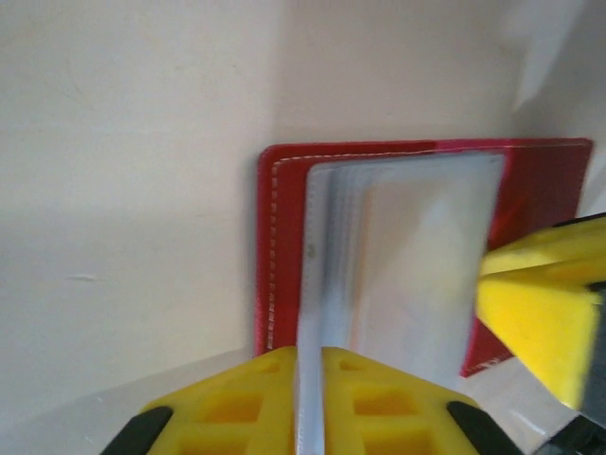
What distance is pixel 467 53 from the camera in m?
0.11

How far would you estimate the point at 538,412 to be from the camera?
0.26m

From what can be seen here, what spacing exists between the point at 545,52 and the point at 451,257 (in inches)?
3.34

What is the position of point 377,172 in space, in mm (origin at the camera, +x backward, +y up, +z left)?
(-99, 14, -20)

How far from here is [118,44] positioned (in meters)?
0.07

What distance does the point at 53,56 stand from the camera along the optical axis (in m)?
0.06

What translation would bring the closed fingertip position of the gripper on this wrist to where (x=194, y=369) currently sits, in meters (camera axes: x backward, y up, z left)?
(-0.001, -0.001, 0.029)

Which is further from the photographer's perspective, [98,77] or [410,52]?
[410,52]

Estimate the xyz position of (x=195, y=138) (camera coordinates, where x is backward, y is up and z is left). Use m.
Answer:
(-0.077, 0.018, 0.023)

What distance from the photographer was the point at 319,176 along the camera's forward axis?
92 mm

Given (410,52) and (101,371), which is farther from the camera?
(410,52)

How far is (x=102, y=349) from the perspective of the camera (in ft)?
0.26

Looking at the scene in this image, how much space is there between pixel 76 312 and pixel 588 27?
199 mm

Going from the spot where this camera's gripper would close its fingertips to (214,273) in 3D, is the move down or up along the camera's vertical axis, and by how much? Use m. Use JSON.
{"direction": "up", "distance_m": 0.024}

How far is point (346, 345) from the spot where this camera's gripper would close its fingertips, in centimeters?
2.2

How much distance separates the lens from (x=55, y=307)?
0.07m

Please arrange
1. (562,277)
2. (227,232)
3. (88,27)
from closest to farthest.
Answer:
(88,27) < (227,232) < (562,277)

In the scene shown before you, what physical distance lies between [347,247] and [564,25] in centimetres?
12.2

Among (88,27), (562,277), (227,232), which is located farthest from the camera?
(562,277)

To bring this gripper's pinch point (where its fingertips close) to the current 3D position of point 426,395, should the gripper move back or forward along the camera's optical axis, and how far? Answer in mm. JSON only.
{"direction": "back", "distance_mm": 27}

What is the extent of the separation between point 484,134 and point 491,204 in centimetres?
2.6

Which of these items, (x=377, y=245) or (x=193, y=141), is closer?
(x=193, y=141)

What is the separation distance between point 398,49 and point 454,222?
0.06 metres

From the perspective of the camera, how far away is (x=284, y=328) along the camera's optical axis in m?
0.10

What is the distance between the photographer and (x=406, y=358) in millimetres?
132

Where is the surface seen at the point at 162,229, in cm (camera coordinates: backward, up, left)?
(-7.9, -0.1, 3.0)

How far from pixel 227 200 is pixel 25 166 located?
38 millimetres
